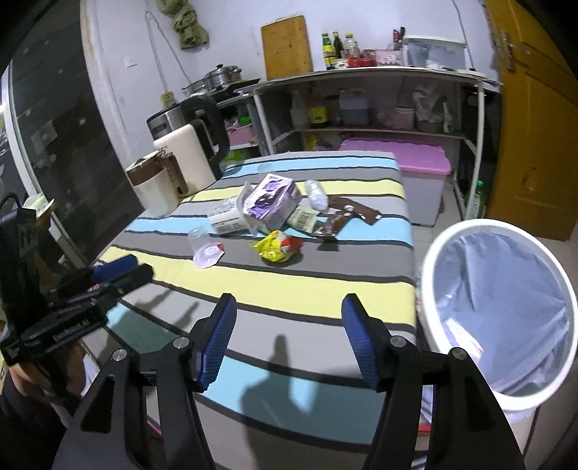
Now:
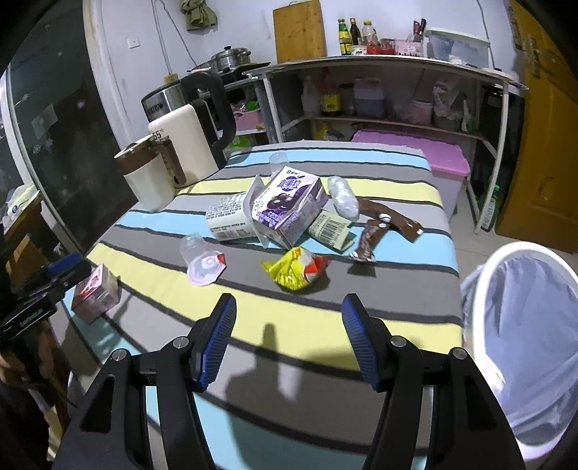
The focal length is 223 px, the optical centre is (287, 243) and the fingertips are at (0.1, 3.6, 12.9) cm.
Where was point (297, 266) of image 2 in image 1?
[276, 243]
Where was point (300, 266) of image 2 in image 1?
[277, 242]
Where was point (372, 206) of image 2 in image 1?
[340, 200]
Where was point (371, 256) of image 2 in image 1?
[333, 234]
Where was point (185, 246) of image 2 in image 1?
[191, 237]
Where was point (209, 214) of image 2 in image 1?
[210, 213]
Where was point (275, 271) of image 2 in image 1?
[260, 247]
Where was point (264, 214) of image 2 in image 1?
[252, 209]
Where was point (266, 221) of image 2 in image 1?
[253, 214]
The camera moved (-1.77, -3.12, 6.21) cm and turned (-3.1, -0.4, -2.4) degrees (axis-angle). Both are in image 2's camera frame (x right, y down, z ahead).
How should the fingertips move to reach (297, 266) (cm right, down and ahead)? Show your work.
Same point in image 1: (276, 243)
Lens distortion: small
Corrected for the turn = (276, 243) rotated by (3.1, 0.4, 2.4) degrees = (278, 230)
Parallax in y = 230 − 266 = -36 px
Pixels from centre = 230 − 243 = -13 px
Depth = (focal length × move down − pixels from centre × move ahead) ÷ parallax = (223 × (-3.12) − (-13) × 6.21) ÷ (-36) = (-695.76 − (-80.73)) ÷ (-36) = -615.03 ÷ (-36) = 17.1 cm
Right of the camera = (x − centre x) × depth ÷ focal length = (297 − 287) × 17.1 ÷ 223 = 0.8 cm
Down from the camera = (y − centre y) × depth ÷ focal length = (266 − 243) × 17.1 ÷ 223 = 1.8 cm
Offset = (right, down, depth) − fingertips = (0.8, 1.8, 17.1) − (0.1, 3.6, 12.9) = (0.7, -1.8, 4.2) cm
Would closing now pinch that exact spot? no
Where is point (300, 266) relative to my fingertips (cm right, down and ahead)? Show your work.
Same point in image 1: (277, 242)
Lens distortion: small
Corrected for the turn = (277, 242) rotated by (3.1, 0.4, 2.4) degrees = (279, 230)
Parallax in y = 230 − 266 = -36 px
Pixels from centre = 230 − 243 = -13 px
Depth = (focal length × move down − pixels from centre × move ahead) ÷ parallax = (223 × (-3.12) − (-13) × 6.21) ÷ (-36) = (-695.76 − (-80.73)) ÷ (-36) = -615.03 ÷ (-36) = 17.1 cm
Right of the camera = (x − centre x) × depth ÷ focal length = (300 − 287) × 17.1 ÷ 223 = 1.0 cm
Down from the camera = (y − centre y) × depth ÷ focal length = (266 − 243) × 17.1 ÷ 223 = 1.8 cm
Offset = (right, down, depth) − fingertips = (1.0, 1.8, 17.1) − (0.1, 3.6, 12.9) = (0.9, -1.8, 4.2) cm
Would closing now pinch that exact spot? no
